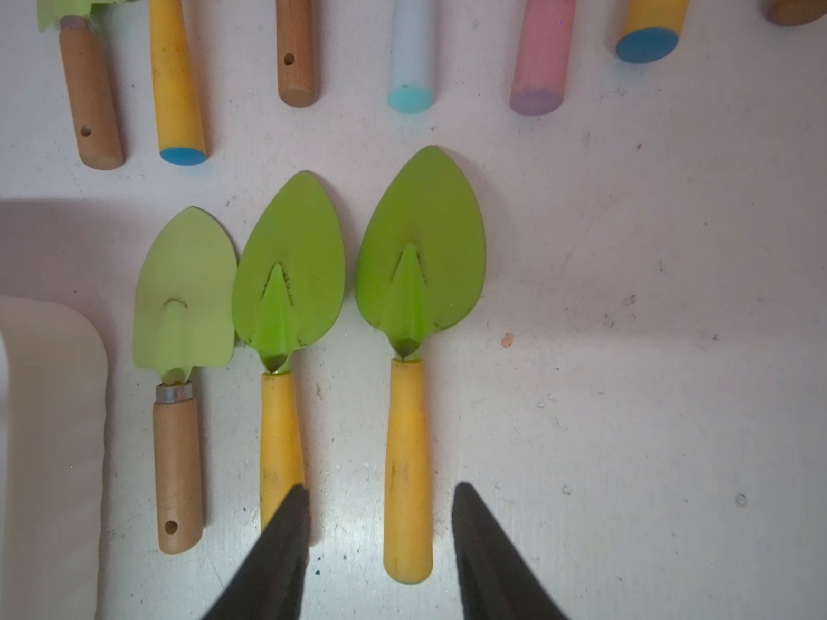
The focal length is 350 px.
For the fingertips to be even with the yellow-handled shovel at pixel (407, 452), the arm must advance 6 centimetres.
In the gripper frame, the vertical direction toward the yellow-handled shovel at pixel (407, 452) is down.
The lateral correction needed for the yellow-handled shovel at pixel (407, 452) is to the right.
